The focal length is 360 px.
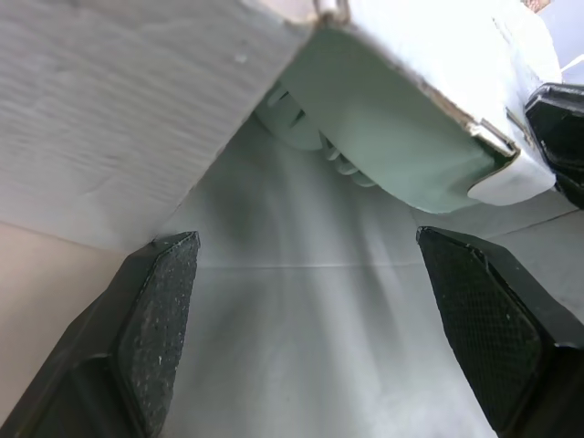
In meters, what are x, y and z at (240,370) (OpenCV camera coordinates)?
(-0.015, 0.044, 0.104)

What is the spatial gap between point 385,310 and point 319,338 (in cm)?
4.4

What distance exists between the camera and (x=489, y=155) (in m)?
0.073

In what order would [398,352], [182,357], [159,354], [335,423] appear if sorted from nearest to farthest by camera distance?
[159,354] → [182,357] → [335,423] → [398,352]

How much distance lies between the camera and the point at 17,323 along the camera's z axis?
0.075 metres

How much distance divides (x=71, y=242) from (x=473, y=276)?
9.2cm

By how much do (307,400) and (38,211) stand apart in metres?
0.093

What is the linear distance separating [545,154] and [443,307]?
4.9 centimetres

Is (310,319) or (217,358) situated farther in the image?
(310,319)

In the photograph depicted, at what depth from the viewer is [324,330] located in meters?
0.133

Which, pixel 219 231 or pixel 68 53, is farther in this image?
pixel 219 231

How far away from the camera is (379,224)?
0.184 m

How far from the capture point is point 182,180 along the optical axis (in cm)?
6.4

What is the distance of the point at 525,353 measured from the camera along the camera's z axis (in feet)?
0.199

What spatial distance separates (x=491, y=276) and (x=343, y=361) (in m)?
0.078

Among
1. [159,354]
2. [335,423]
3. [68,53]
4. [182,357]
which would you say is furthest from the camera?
[335,423]

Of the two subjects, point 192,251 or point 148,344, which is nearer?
point 148,344

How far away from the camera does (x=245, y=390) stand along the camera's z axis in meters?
0.103

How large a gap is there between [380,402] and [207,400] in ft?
0.242

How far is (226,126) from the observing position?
5.6cm

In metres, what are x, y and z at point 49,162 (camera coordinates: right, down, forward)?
(-0.042, -0.010, 0.061)

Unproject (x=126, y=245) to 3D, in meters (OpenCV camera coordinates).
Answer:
(-0.041, 0.007, 0.088)

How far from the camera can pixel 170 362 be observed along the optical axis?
7.6 centimetres
